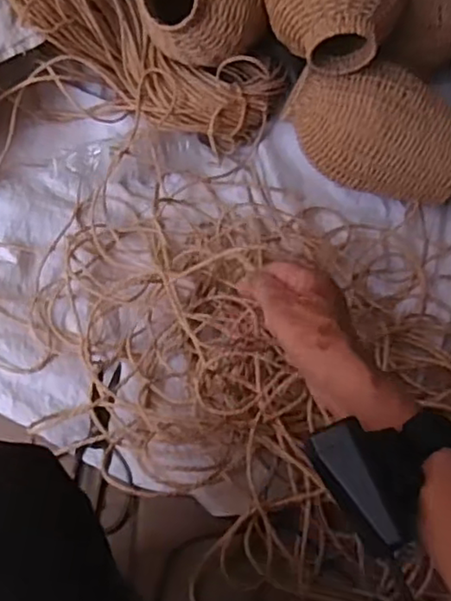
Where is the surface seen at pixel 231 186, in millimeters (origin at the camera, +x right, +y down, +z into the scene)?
(10, -173, 951)

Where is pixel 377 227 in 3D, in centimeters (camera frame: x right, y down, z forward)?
(22.7, -11.1, 96.6)

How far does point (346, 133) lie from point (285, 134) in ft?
0.49

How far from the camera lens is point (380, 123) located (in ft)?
2.73

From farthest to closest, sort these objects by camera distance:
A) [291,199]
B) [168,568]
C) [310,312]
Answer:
1. [291,199]
2. [168,568]
3. [310,312]

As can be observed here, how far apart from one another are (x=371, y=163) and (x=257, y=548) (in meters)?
0.51

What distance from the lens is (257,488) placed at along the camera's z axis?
785 millimetres

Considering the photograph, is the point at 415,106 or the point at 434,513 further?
the point at 415,106

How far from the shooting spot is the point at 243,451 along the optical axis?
2.512 feet

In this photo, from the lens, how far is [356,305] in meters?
0.88

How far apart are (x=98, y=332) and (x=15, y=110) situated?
0.36 meters

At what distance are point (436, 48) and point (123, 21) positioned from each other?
1.534 ft

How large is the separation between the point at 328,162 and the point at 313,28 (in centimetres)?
18.6

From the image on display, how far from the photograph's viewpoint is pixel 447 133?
0.86m

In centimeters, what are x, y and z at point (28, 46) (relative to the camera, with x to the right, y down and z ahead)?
(-27.9, -35.9, 85.8)

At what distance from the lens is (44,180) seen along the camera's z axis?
0.93 meters

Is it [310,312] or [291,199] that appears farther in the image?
[291,199]

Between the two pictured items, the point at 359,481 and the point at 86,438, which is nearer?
the point at 359,481

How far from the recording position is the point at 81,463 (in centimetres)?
79.0

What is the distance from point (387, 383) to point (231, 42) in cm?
60.1

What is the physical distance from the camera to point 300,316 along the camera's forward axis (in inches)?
17.75

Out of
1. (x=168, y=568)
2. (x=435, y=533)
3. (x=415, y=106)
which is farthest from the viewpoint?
(x=415, y=106)

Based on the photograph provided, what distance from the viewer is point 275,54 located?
962mm
